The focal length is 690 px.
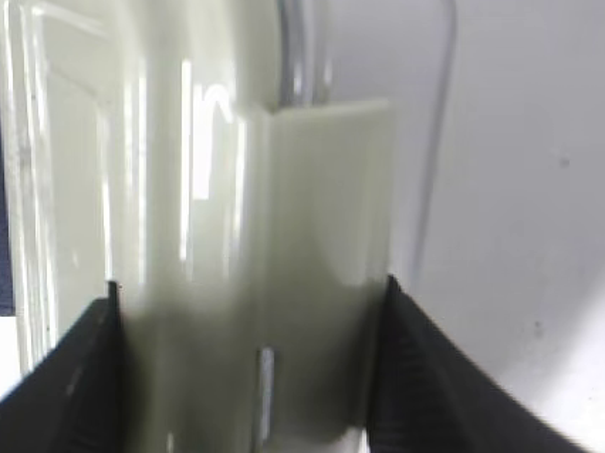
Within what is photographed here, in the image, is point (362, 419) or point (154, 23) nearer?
point (154, 23)

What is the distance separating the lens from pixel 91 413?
0.09 meters

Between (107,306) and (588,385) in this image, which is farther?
(588,385)

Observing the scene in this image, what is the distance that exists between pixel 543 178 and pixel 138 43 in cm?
9.2

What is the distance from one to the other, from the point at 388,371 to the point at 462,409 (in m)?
0.02

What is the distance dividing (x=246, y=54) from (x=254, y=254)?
2.5 cm

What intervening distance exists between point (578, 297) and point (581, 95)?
0.04m

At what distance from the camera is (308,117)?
0.280ft

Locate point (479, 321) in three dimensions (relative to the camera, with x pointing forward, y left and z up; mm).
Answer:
(161, -39, -21)

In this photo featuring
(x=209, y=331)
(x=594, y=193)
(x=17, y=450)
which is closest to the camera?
(x=17, y=450)

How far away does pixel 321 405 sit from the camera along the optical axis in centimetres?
10.3

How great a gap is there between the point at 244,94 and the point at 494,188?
86 millimetres

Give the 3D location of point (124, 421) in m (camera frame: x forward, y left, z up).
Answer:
(0.105, 0.027, -0.029)

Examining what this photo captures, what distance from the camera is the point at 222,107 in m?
0.09

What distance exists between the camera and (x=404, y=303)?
0.11 meters

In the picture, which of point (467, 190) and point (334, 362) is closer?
point (334, 362)

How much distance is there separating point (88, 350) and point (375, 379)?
0.140 ft

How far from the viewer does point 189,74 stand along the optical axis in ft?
0.28

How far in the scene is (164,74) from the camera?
0.09 meters

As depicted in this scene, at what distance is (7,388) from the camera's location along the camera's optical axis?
1.301ft

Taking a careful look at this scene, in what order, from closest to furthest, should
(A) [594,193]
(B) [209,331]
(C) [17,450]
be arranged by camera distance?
(C) [17,450] < (B) [209,331] < (A) [594,193]

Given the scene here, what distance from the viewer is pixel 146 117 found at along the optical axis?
91 millimetres

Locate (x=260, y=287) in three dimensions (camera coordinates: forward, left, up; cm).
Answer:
(9.1, 0.5, -0.8)
